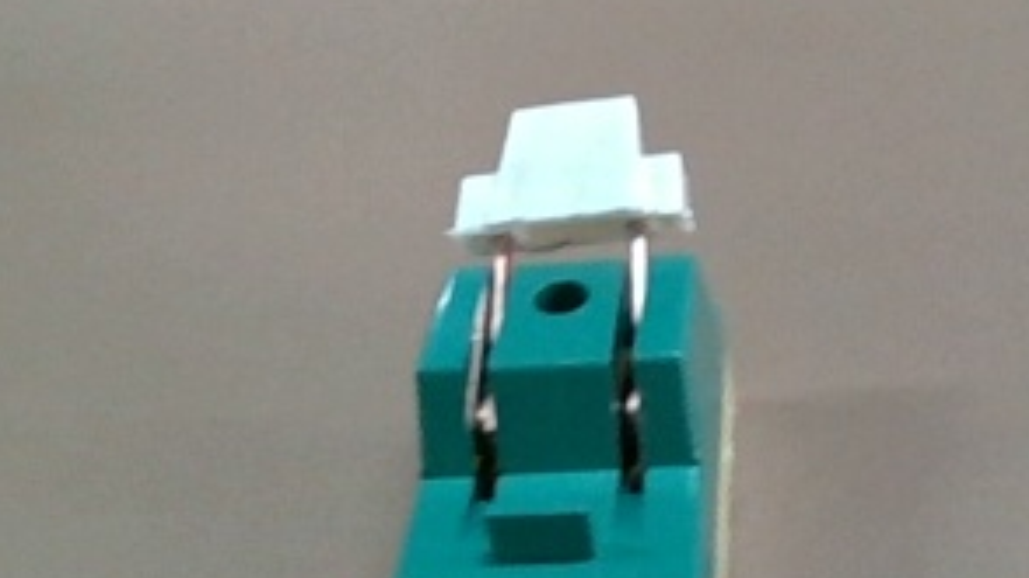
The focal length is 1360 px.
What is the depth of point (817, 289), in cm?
28.5
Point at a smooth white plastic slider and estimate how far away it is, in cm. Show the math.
Position in the image: (575, 183)
Endpoints: (462, 185), (681, 162)
Span in the image = √((681 - 462)² + (185 - 162)²) = 220 px
True span ≈ 3.7 cm
Distance = focal length × true span / span in the image = 1360 × 3.7 / 220 = 22.9 cm
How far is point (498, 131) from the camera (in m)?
0.357
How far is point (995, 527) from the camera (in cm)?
22.4
